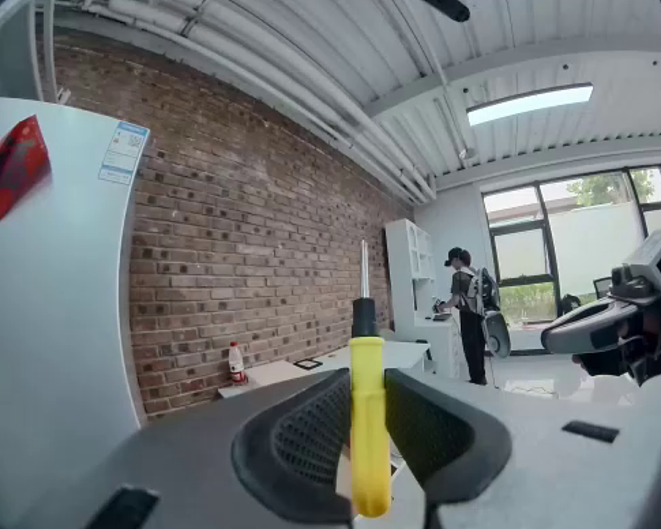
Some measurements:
distance camera point (352, 247) Answer: It's roughly 1.88m from the lens.
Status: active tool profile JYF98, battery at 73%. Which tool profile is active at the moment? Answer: The active tool profile is JYF98.
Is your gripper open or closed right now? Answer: Closed around an object
If you measured straight from the screwdriver at (367, 411) to point (503, 167) with a ruler, what would you get? Answer: It's about 3.72m.
Say which is nearer to the lens: point (325, 251) or the screwdriver at (367, 411). Answer: The screwdriver at (367, 411) is nearer.
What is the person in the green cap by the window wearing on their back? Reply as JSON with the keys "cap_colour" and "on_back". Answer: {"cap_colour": "black, not green", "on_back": "a backpack-like pack"}
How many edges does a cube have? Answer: A cube has 12 edges.
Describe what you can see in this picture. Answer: A gripper holds a yellow-handled tool upright in a bright room with a brick wall, white furniture, large windows and a person standing in the background.
